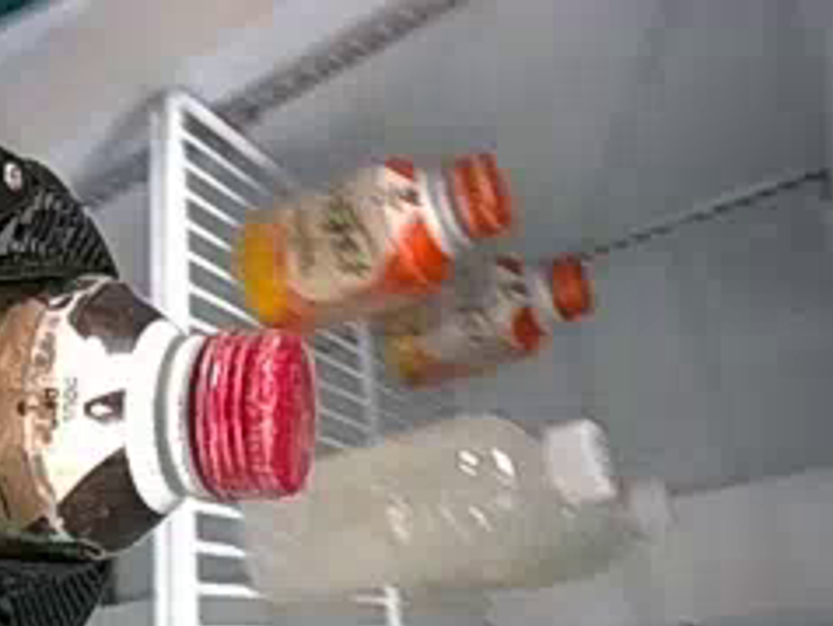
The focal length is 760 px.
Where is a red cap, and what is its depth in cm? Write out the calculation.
Location: (253, 375)
Edge pixels: (253, 333), (253, 494)
Size in pixels = 494 - 333 = 161 px
Actual size ~ 3.4 cm
Depth = focal length * actual size / size in pixels = 760 * 3.4 / 161 = 16.0 cm
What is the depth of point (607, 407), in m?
0.576
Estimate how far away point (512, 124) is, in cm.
44.1
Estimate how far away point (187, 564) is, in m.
0.297
